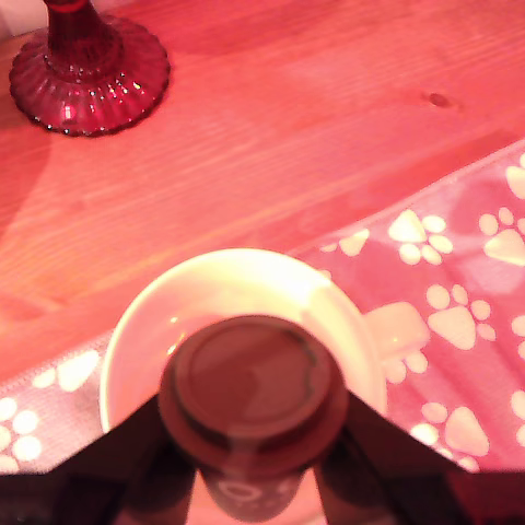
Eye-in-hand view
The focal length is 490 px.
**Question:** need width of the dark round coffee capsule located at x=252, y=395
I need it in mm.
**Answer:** About 31 mm across.

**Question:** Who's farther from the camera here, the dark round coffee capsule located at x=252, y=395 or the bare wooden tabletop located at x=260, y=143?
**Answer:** the bare wooden tabletop

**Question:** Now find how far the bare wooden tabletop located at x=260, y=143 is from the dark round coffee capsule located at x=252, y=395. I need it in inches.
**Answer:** Approximately 8.2 in.

